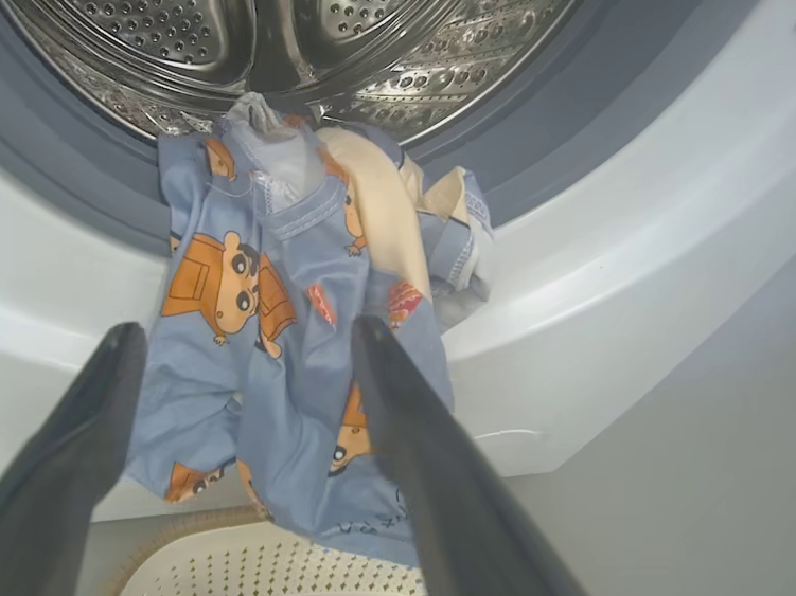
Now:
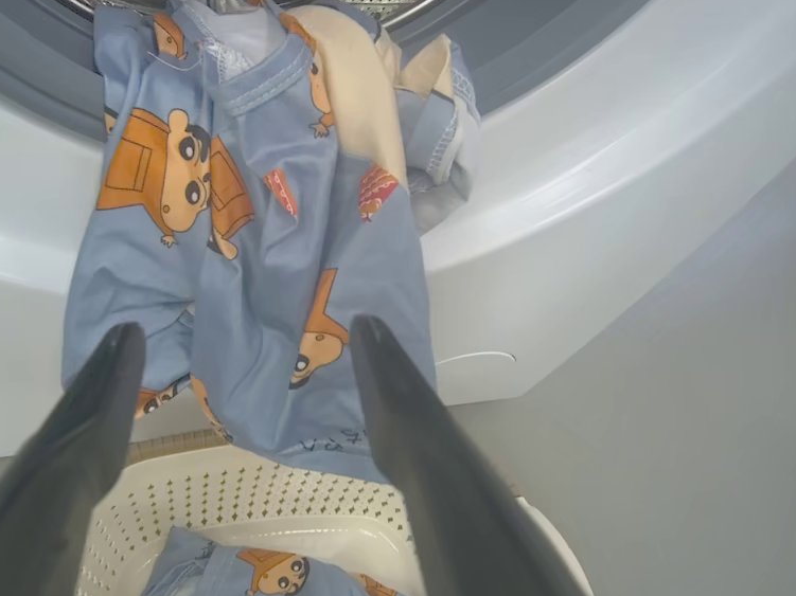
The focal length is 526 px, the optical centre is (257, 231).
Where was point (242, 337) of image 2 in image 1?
[285, 427]
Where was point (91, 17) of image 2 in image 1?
[155, 145]
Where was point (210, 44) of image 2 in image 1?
[258, 176]
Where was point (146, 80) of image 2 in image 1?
[206, 209]
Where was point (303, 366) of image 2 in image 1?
[341, 456]
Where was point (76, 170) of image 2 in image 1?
[140, 280]
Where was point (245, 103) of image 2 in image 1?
[289, 230]
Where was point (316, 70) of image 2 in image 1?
[349, 200]
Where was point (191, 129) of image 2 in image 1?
[242, 247]
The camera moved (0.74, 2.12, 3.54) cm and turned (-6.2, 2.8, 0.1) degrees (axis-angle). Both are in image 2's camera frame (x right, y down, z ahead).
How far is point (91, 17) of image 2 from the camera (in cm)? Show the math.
Match in image 1: (155, 145)
Lens distortion: small
Without the rotation = (155, 145) rotated by (6.2, -2.8, -0.1) degrees = (125, 84)
Shift in y = 84 - 17 = 67 px
Pixels from centre = 84 - 231 = -147 px
Depth = (focal length × move down - pixels from centre × move ahead) / shift = (526 × 2.12 - (-147) × 3.54) / 67 = (1115.12 - (-520.38)) / 67 = 1635.5 / 67 = 24.4 cm
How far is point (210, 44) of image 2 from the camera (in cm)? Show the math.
Match in image 1: (258, 176)
Lens distortion: small
Without the rotation = (258, 176) rotated by (6.2, -2.8, -0.1) degrees = (232, 117)
Shift in y = 117 - 44 = 73 px
Pixels from centre = 117 - 231 = -114 px
Depth = (focal length × move down - pixels from centre × move ahead) / shift = (526 × 2.12 - (-114) × 3.54) / 73 = (1115.12 - (-403.56)) / 73 = 1518.68 / 73 = 20.8 cm
